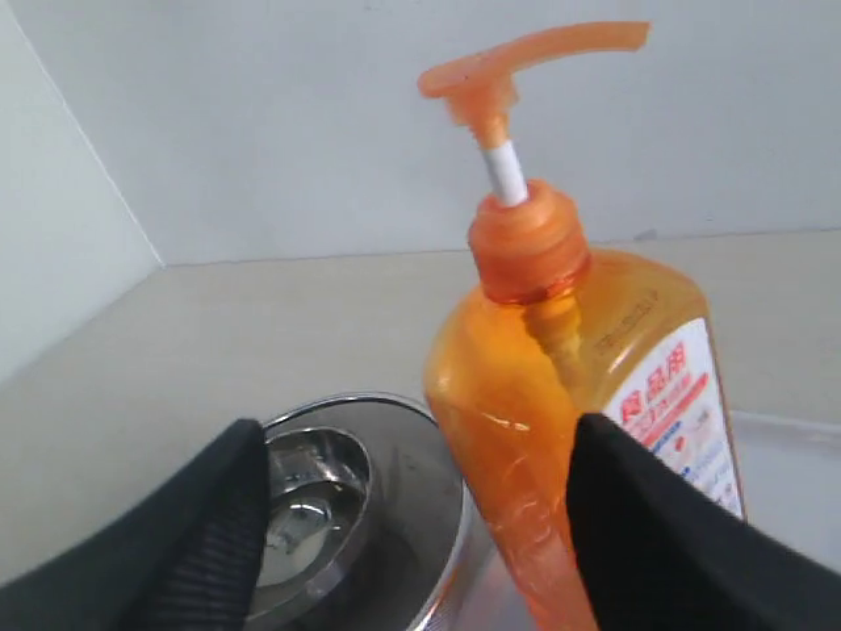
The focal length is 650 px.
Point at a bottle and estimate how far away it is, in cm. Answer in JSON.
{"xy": [570, 327], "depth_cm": 19.8}
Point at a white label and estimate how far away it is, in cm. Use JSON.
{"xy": [666, 404], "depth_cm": 21.2}
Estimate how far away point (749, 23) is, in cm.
49.9
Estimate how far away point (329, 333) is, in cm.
72.9
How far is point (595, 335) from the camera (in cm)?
19.5
